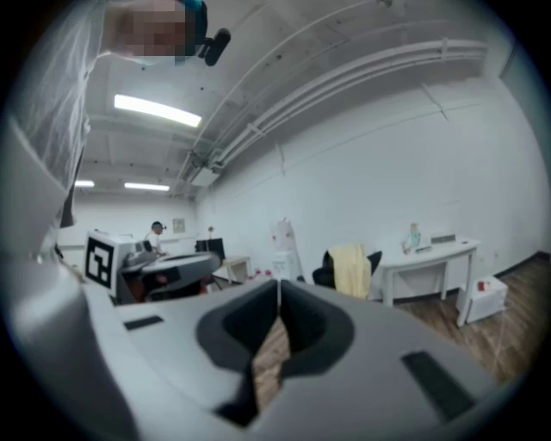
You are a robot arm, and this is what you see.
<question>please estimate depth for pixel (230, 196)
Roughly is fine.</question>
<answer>10ft.</answer>
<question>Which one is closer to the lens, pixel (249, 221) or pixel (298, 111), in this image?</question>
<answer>Pixel (298, 111).</answer>
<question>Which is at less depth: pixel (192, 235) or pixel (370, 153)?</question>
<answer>Pixel (370, 153).</answer>
